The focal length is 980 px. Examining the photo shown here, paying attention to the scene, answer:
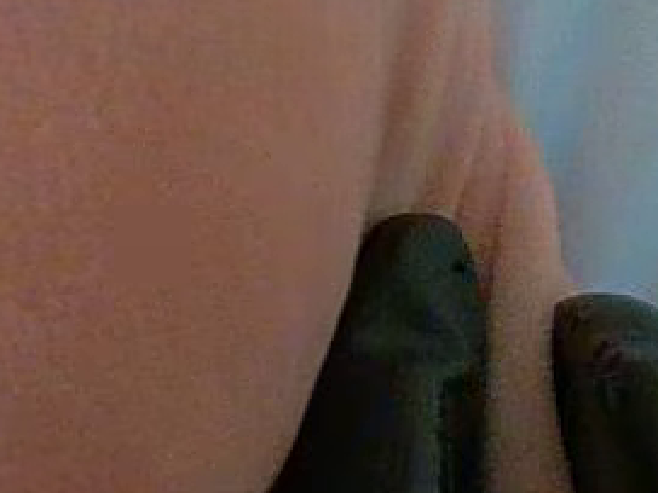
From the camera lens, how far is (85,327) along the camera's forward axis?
57 mm

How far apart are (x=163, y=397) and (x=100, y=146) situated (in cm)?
1.5

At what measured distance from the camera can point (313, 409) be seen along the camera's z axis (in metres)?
0.07

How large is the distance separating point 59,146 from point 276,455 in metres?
0.02

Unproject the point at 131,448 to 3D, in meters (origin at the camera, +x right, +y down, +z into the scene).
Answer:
(-0.011, 0.012, 0.057)

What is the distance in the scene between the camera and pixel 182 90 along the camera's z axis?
6.0 cm

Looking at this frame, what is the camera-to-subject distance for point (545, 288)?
0.09 m

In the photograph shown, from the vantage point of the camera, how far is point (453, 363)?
0.241 feet

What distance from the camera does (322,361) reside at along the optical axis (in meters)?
0.07

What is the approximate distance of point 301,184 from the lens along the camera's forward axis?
68 mm

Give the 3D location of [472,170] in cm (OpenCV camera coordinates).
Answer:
(1.5, -0.8, 10.2)

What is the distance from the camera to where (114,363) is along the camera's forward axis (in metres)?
0.06

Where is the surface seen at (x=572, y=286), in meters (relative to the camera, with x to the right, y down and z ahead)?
(0.024, 0.004, 0.095)

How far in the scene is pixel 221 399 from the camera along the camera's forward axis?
0.06m
